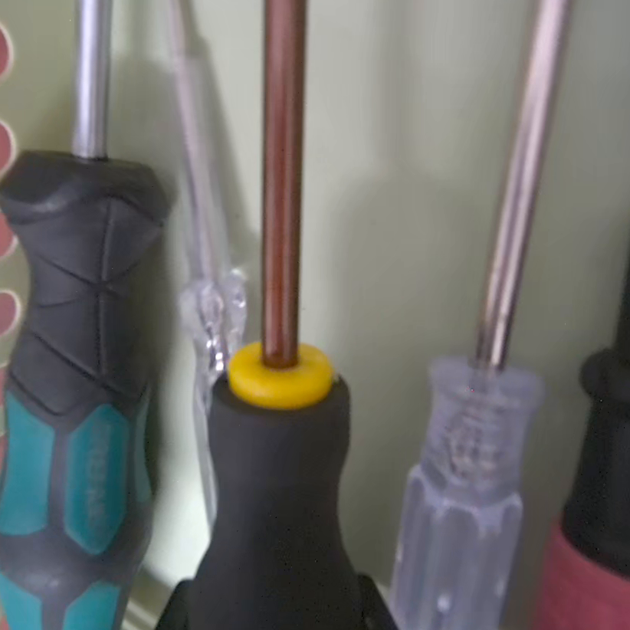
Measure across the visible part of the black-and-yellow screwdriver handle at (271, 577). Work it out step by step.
Actual size ≈ 2.2 cm
Endpoints: (195, 577), (356, 577)
Apparent size = 356 − 195 = 161 px
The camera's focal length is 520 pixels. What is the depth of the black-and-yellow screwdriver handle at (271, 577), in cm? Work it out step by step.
Distance from the camera = focal length × actual size / apparent size = 520 × 2.2 / 161 = 7.1 cm
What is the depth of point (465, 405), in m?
0.078
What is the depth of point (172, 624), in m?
0.082
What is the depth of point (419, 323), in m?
0.082
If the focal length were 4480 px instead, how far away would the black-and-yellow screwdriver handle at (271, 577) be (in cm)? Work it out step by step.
Distance from the camera = focal length × actual size / apparent size = 4480 × 2.2 / 161 = 61.2 cm
